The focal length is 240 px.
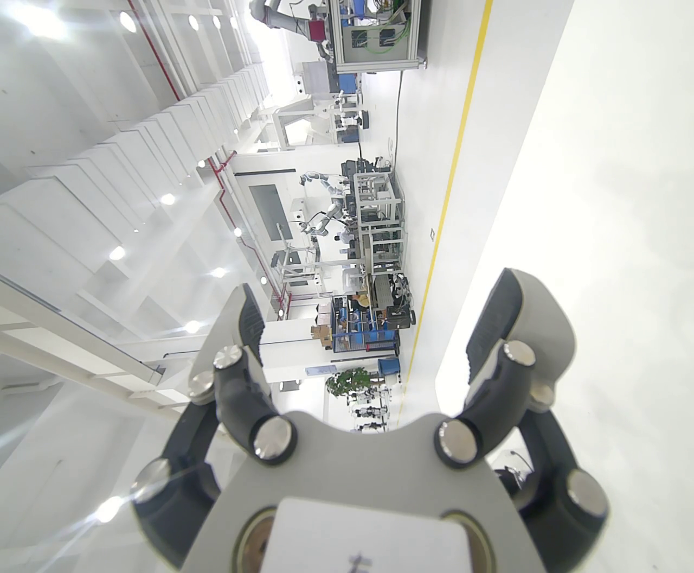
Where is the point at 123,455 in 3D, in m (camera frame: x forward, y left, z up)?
(4.083, 4.143, -3.183)

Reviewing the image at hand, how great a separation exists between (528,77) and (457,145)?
852mm

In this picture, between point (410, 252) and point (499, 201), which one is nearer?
point (499, 201)

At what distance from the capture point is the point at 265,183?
5.932 metres

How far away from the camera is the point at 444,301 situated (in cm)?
264.2

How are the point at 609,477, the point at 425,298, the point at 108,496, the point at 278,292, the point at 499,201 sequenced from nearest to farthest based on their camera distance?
1. the point at 609,477
2. the point at 499,201
3. the point at 425,298
4. the point at 108,496
5. the point at 278,292

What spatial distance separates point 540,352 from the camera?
0.075 metres

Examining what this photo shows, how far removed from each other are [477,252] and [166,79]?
16.226 ft

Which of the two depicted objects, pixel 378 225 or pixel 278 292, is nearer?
pixel 378 225

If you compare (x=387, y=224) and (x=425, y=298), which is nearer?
(x=425, y=298)

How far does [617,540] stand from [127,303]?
4.791 m

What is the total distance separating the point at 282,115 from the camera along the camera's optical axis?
5.426m

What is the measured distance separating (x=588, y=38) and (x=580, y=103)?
0.172 ft

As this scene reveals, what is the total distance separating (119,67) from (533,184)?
481.6 centimetres

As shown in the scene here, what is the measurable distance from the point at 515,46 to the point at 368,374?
6.072 m

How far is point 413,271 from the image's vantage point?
392.2 centimetres

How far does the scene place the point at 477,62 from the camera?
1.659 m

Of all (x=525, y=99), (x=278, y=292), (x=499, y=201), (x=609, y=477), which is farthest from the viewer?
(x=278, y=292)

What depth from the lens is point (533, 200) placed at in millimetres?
301

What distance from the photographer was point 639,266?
0.192 meters

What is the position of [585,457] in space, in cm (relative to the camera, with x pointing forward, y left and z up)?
(25.2, -22.8, -19.7)

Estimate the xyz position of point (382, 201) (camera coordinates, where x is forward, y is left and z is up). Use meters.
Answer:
(3.913, -0.239, 1.083)

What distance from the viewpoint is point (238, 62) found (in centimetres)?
478.8
